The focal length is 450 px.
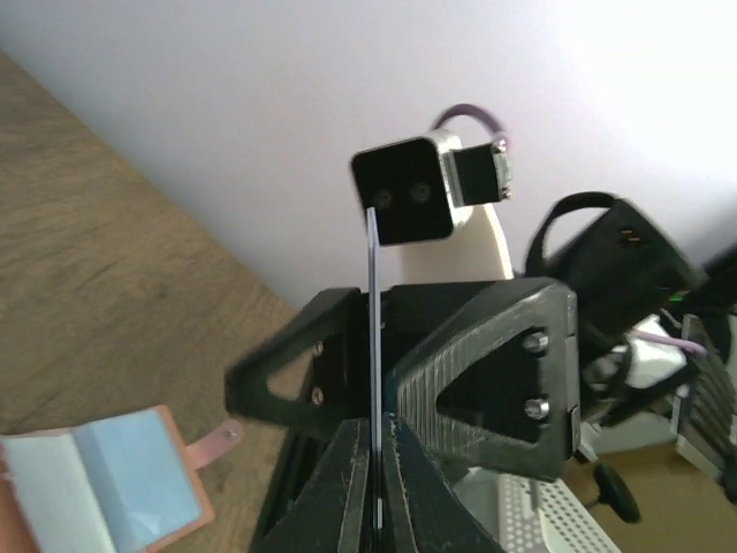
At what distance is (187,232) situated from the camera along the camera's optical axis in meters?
0.593

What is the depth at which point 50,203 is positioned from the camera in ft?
1.473

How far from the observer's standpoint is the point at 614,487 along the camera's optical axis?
2405mm

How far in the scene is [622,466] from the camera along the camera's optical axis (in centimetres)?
305.4

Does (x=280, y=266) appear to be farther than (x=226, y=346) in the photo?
Yes

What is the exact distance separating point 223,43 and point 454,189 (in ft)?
1.736

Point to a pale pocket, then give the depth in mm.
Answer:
[108,484], 312 mm

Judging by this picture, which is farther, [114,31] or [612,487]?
[612,487]

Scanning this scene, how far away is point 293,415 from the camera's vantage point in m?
0.166

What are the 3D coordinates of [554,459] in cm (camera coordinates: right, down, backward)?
(5.9, 5.8, -14.5)

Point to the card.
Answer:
(374, 335)

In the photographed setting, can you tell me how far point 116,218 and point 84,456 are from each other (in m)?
0.289

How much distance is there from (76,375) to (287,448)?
21.5cm

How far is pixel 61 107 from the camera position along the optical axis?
1.840 ft

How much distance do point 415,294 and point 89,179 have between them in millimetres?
491

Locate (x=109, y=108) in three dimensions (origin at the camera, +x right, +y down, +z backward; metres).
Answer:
(-0.367, -0.239, -0.622)

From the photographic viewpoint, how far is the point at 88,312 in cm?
40.2

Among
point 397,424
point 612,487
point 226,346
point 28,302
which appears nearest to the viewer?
point 397,424

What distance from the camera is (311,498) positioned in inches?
2.39
